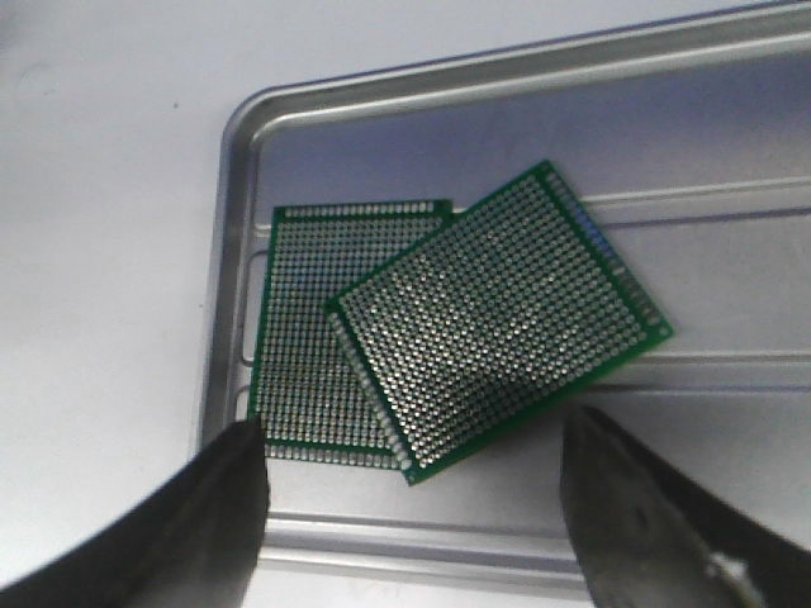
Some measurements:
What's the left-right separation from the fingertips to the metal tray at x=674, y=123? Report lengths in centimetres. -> 7.4 centimetres to the right.
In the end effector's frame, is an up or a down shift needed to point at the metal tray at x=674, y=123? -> Up.
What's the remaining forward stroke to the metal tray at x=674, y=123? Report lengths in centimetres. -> 8.6 centimetres.
